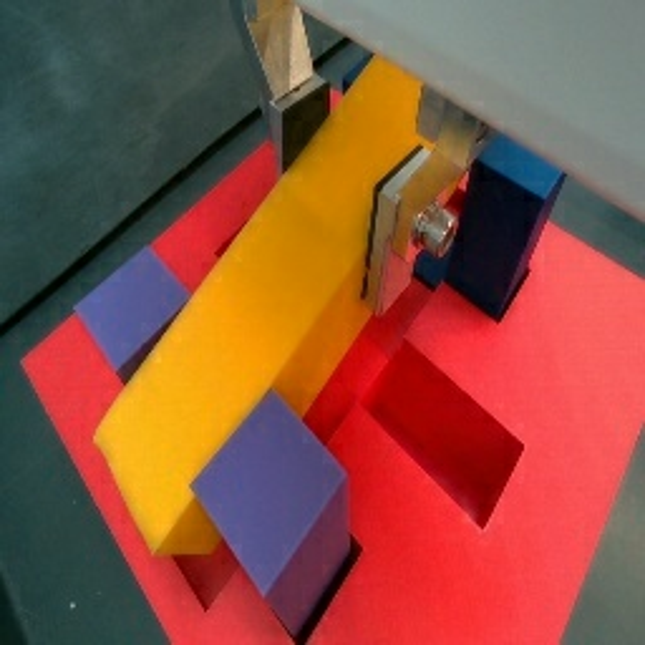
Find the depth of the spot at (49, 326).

272 millimeters

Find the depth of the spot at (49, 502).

216 millimeters

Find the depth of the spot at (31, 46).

272 millimeters

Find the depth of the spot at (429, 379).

186 millimeters

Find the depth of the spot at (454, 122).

94 millimeters

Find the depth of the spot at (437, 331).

187 millimeters

